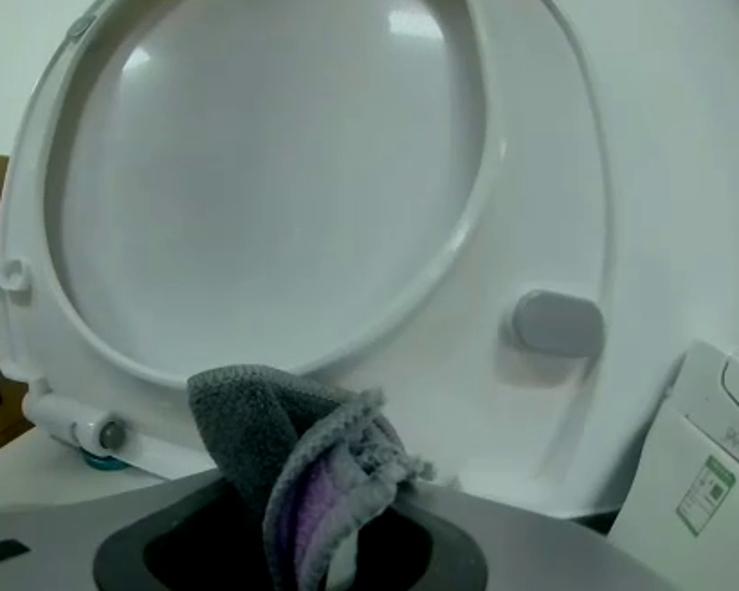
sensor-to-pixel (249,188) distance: 4 in
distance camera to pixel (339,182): 4 in
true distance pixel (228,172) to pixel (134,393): 5 in
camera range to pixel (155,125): 4 in
